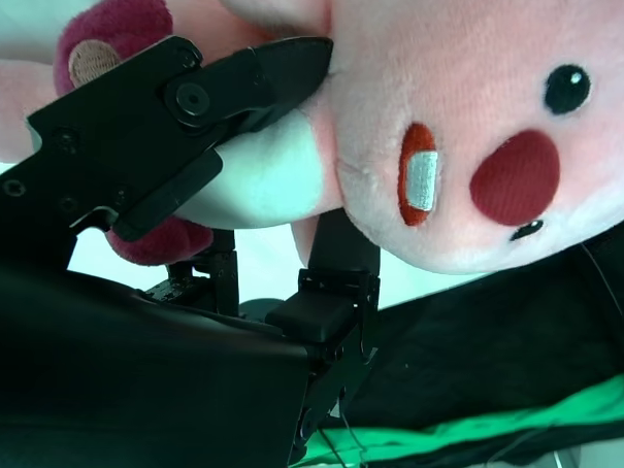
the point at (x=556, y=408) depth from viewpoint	57.2 cm
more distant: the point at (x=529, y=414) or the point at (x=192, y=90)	The point at (x=529, y=414)
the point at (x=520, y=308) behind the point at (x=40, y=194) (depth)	57.3 cm
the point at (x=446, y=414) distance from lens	60.9 cm
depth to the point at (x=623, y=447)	110.8 cm
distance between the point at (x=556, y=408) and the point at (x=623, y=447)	82.9 cm
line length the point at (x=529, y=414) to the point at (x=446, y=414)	11.8 cm
